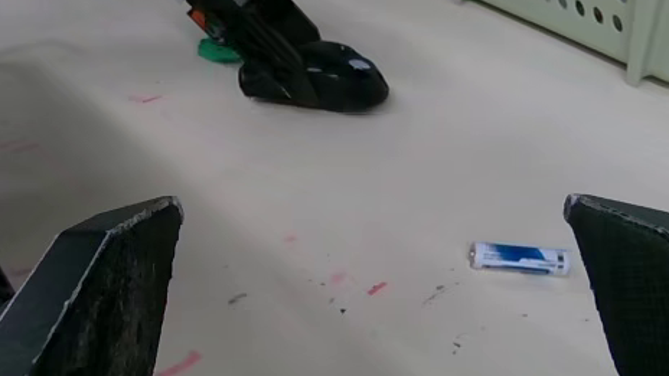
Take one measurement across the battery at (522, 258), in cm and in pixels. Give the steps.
True size: about 5.0 cm
Edges: (469, 254), (569, 263)
Apparent size = sqrt((569 - 469)^2 + (263 - 254)^2) = 100 px
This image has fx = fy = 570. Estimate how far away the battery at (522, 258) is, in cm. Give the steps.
Distance = focal length * true size / apparent size = 570 * 5.0 / 100 = 28.5 cm
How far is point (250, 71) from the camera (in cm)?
39.3
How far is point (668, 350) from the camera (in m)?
0.07
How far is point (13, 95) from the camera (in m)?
0.40
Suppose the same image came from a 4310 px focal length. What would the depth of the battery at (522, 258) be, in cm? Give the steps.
Distance = focal length * true size / apparent size = 4310 * 5.0 / 100 = 215.5 cm
